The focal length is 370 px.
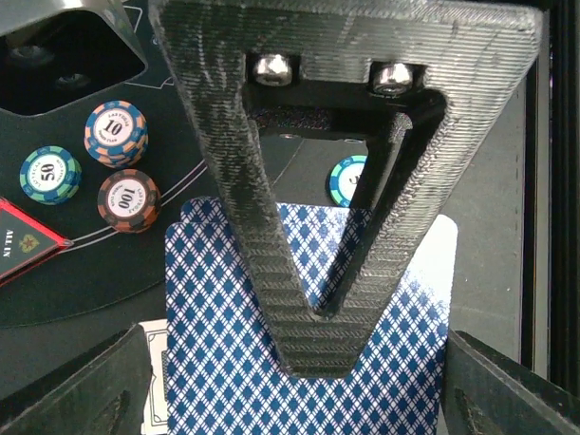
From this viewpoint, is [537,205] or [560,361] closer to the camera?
[560,361]

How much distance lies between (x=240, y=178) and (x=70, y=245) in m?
0.237

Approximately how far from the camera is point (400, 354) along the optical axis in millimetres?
85

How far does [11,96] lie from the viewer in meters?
0.104

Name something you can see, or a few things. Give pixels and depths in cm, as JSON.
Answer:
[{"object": "red triangle marker", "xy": [18, 242], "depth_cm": 25.2}]

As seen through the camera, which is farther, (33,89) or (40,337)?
(40,337)

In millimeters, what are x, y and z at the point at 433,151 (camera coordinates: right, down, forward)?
(26, -12, 66)

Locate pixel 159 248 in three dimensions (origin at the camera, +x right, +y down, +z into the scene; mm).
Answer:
(-89, 21, 252)

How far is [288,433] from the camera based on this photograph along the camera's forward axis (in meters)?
0.084

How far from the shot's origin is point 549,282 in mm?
241

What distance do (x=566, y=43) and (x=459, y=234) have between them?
0.169m

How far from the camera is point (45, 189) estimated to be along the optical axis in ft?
0.836

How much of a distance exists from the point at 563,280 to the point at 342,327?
231 millimetres

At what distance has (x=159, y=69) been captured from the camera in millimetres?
284

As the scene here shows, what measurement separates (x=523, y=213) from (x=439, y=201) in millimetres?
222

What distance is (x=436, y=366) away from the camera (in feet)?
0.282

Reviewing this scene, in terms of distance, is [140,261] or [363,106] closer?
[363,106]

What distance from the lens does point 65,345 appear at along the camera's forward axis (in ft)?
0.795
